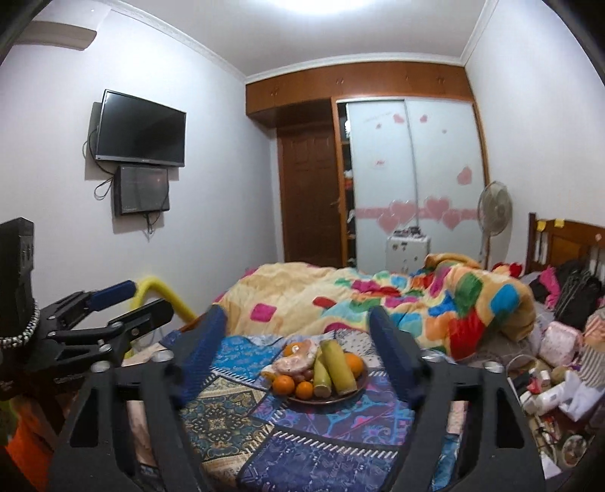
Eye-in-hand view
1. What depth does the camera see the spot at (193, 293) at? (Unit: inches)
About 66.5 inches.
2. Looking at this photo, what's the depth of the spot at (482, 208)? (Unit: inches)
51.2 inches, roughly.
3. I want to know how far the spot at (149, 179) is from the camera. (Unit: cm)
Somewhere near 118.3 centimeters.
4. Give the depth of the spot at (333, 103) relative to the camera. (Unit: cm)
Its depth is about 200.1 centimeters.
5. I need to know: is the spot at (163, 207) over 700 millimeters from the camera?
Yep
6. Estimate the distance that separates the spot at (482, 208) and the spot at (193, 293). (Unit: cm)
Straight line: 230.5 centimeters.
